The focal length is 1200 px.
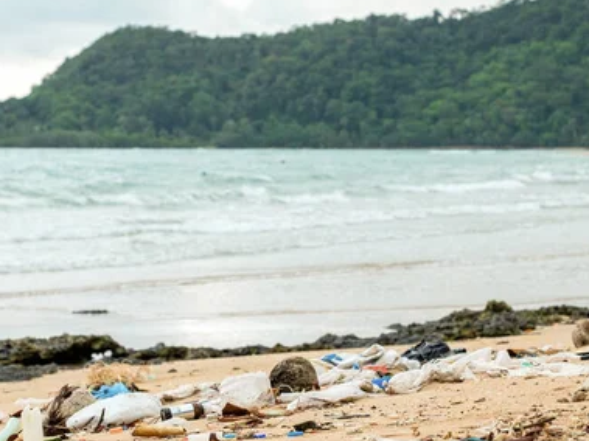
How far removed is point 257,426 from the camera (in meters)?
6.81

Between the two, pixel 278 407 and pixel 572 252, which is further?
pixel 572 252

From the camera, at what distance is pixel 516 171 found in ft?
222

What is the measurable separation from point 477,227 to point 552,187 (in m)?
23.0

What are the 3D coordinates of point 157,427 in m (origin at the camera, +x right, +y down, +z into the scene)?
(-0.78, 1.18, 6.77)

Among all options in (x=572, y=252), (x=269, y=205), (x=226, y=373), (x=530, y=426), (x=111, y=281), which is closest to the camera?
(x=530, y=426)

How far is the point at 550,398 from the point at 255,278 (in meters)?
11.5

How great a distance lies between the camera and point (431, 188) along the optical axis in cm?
4857

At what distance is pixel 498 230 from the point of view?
90.0 feet

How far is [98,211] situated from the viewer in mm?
33564

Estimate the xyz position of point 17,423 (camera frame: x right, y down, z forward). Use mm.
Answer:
(-1667, 1222, 7155)

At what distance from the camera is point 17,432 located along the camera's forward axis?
7.04m

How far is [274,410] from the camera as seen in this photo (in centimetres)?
734

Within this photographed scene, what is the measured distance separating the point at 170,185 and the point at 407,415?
1563 inches

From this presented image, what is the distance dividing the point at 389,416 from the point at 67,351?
557 cm

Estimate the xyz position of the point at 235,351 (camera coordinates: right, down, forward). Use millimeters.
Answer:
(-567, 1262, 11492)

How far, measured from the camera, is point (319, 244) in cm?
2384

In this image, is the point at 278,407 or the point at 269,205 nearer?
the point at 278,407

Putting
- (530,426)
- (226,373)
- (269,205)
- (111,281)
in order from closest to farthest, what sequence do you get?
(530,426), (226,373), (111,281), (269,205)

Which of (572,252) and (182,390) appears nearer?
(182,390)

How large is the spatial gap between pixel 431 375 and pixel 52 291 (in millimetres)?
10371

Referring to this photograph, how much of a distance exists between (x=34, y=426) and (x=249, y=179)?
151 ft

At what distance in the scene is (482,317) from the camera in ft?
42.9
